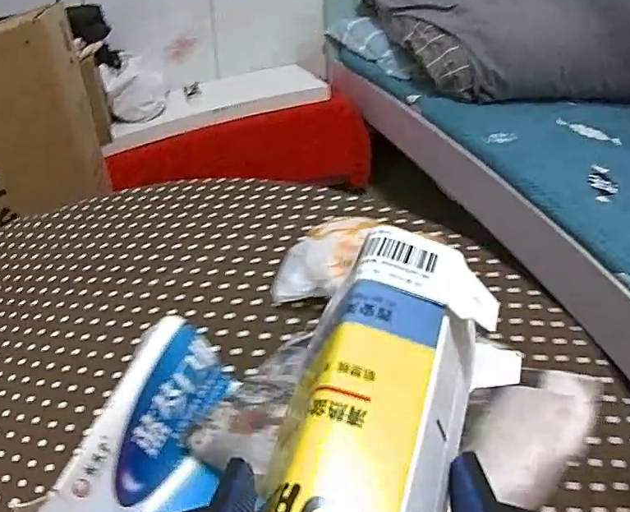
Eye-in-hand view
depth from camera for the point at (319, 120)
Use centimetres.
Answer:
Maybe 146 centimetres.
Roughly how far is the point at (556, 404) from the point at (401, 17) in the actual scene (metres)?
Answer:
roughly 1.39 metres
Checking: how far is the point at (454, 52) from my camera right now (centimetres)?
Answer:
Maybe 116 centimetres.
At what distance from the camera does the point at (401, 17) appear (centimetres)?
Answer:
The point at (401, 17) sits about 133 centimetres away.
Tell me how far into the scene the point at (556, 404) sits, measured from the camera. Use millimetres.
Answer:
Its depth is about 164 millimetres.
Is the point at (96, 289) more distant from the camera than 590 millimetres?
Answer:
No
